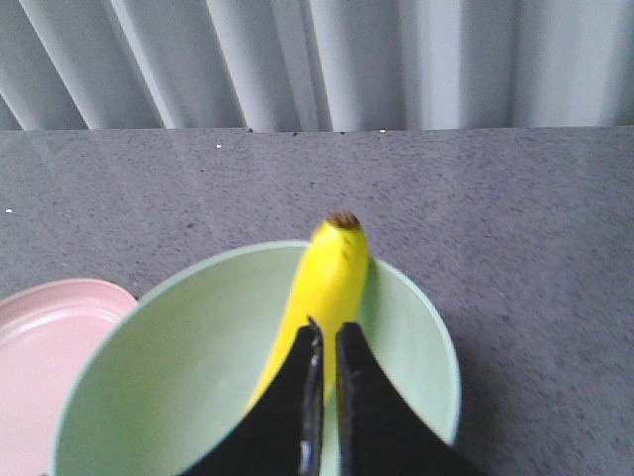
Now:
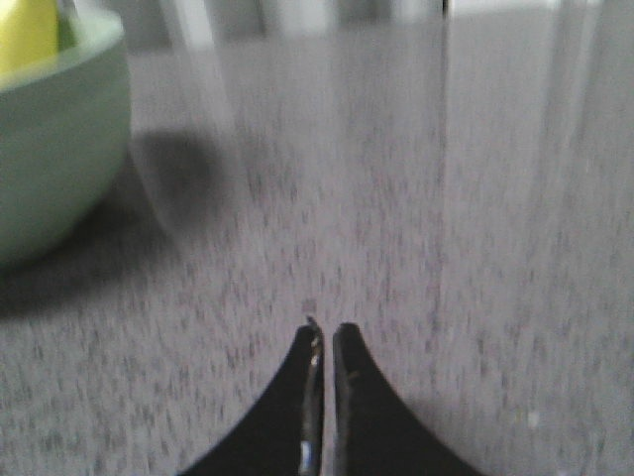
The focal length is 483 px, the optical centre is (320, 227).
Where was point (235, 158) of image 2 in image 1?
[514, 411]
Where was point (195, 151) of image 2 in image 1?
[466, 377]
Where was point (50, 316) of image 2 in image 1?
out of view
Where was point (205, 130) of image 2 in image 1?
[471, 334]
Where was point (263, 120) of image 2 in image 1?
[537, 335]
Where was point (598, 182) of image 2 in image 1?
out of view
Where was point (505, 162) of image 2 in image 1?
out of view
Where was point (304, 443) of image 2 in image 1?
on the gripper
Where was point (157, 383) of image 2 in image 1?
out of view
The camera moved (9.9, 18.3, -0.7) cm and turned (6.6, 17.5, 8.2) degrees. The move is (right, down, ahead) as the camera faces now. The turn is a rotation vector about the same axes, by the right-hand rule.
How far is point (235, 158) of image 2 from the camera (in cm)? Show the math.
Same point in image 1: (514, 411)
Lens distortion: small
Corrected for the turn = (514, 411) rotated by (-6.6, -17.5, -8.2) degrees = (389, 441)
Shift in y = 441 - 158 = 283 px
Pixels from centre = 441 - 227 = 214 px
Depth = (focal length * move down - pixels from centre * move ahead) / shift = (483 * 18.3 - 214 * (-0.7)) / 283 = (8838.9 - (-149.8)) / 283 = 8988.7 / 283 = 31.8 cm
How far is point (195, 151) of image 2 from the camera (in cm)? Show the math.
Same point in image 1: (466, 377)
Lens distortion: small
Corrected for the turn = (466, 377) rotated by (-6.6, -17.5, -8.2) degrees = (341, 419)
Shift in y = 419 - 151 = 268 px
Pixels from centre = 419 - 227 = 192 px
Depth = (focal length * move down - pixels from centre * move ahead) / shift = (483 * 18.3 - 192 * (-0.7)) / 268 = (8838.9 - (-134.4)) / 268 = 8973.3 / 268 = 33.5 cm
